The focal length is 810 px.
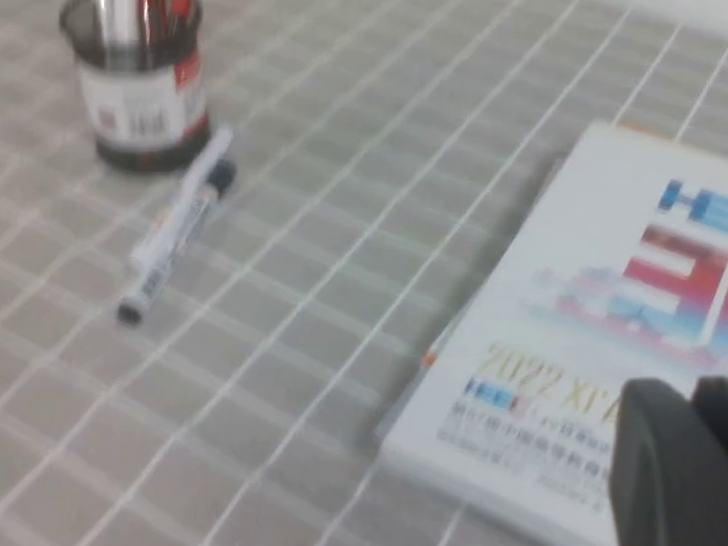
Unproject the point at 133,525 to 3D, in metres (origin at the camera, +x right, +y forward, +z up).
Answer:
(-0.110, 0.391, -0.121)

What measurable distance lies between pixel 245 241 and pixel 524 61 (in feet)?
1.047

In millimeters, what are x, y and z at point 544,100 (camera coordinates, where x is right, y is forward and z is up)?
(147, 667, 140)

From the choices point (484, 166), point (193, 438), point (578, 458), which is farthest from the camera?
point (484, 166)

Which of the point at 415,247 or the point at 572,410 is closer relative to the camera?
the point at 572,410

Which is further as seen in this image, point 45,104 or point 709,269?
point 45,104

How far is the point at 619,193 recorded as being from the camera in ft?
1.595

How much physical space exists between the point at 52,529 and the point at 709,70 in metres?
0.612

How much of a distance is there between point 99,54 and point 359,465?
1.027 feet

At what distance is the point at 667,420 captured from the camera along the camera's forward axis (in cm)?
10.1

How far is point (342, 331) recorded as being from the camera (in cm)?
48.1

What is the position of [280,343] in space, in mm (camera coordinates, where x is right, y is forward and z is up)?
(-49, 473, -41)

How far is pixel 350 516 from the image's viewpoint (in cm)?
39.8

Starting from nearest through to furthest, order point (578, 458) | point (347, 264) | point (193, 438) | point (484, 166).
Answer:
point (578, 458)
point (193, 438)
point (347, 264)
point (484, 166)

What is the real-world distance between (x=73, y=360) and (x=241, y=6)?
42.4 cm

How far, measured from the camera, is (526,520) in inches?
13.51

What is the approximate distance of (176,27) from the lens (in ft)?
1.803

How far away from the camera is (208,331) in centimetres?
47.9

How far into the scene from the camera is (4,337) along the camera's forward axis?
0.473m

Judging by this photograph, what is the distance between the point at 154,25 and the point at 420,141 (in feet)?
0.678

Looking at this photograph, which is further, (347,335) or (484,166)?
(484,166)

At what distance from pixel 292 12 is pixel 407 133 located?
0.208m

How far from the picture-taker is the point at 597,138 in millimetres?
525
